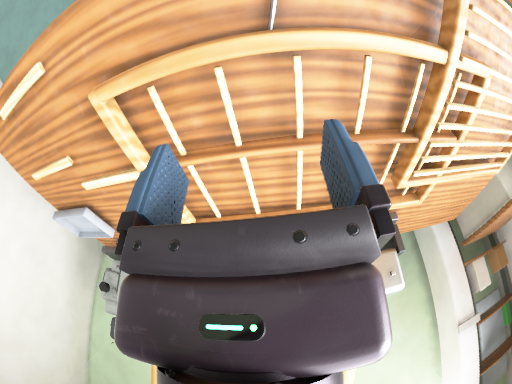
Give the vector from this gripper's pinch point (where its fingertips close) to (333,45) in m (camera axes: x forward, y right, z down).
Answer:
(0.124, 0.128, -0.207)

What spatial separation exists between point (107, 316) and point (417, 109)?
9.130 ft

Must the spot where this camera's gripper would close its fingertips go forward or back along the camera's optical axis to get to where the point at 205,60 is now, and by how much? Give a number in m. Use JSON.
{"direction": "forward", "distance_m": 0.146}

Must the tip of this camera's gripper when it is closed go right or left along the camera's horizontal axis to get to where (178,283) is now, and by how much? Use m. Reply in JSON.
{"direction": "left", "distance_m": 0.020}

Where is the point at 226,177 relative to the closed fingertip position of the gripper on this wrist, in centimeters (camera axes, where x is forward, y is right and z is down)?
(48.1, -8.3, -1.8)

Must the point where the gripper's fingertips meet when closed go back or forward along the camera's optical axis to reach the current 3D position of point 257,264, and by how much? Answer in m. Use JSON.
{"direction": "back", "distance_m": 0.069}

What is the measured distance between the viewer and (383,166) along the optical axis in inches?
22.81

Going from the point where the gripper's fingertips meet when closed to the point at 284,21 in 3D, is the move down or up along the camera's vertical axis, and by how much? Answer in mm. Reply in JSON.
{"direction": "up", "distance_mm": 274}

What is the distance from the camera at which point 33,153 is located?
438 millimetres

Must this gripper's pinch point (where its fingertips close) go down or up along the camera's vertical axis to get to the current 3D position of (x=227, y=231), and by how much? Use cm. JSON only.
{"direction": "down", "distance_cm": 3.8}

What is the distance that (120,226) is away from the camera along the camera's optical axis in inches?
3.26

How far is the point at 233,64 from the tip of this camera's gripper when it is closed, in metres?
0.31

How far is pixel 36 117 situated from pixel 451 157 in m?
1.28

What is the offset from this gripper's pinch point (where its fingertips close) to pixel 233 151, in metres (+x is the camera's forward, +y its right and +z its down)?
(0.324, -0.045, -0.065)

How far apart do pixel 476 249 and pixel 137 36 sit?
117.77 inches

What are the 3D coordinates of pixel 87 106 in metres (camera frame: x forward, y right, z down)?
(0.364, -0.424, -0.215)

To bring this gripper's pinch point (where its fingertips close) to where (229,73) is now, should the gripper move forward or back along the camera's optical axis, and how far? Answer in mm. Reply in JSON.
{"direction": "forward", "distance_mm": 228}

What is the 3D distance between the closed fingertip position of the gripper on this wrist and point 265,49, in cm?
23.8

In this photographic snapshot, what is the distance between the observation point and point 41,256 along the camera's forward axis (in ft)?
3.63

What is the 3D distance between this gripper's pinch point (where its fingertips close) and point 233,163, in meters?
0.44
